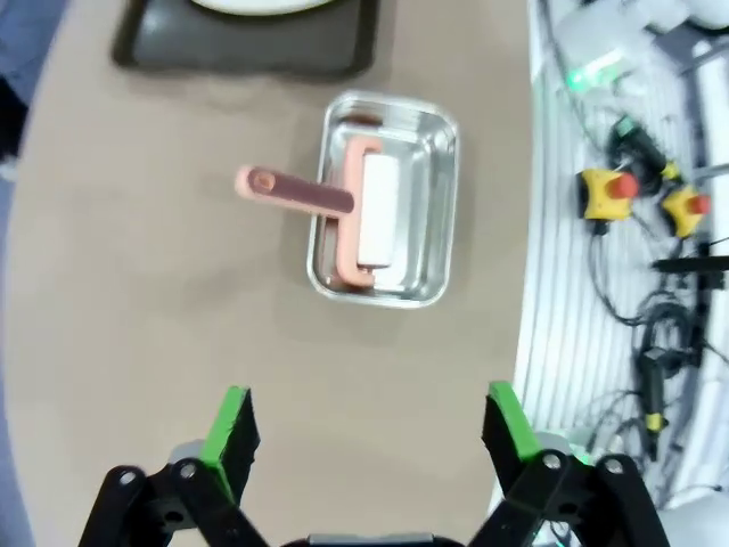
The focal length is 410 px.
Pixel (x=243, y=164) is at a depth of 387 mm.
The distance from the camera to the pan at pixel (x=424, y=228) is 415 mm.
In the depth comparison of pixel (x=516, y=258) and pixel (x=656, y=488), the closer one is pixel (x=516, y=258).
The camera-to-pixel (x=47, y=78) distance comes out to 340 mm.
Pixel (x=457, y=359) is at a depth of 428 mm.
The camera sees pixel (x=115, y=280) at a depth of 364 mm.
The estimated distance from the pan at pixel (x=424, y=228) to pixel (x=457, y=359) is 143 mm.
